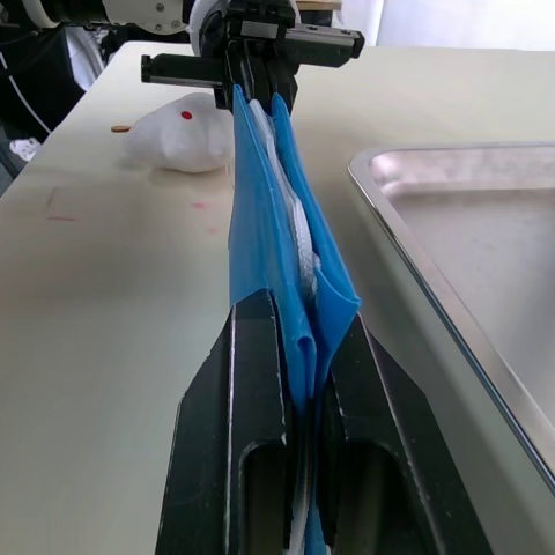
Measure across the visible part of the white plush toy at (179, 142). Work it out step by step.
True size ≈ 4.5 cm
Edge pixels: (179, 100), (179, 170)
Apparent size = 170 − 100 = 70 px
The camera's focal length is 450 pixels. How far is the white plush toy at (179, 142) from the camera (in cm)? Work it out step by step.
Distance = focal length × true size ÷ apparent size = 450 × 4.5 ÷ 70 = 28.9 cm
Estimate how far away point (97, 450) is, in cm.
14.4
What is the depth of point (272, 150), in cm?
12.0
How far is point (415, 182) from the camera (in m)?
0.298
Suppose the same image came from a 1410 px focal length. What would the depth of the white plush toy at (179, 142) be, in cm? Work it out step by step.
Distance = focal length × true size ÷ apparent size = 1410 × 4.5 ÷ 70 = 90.6 cm
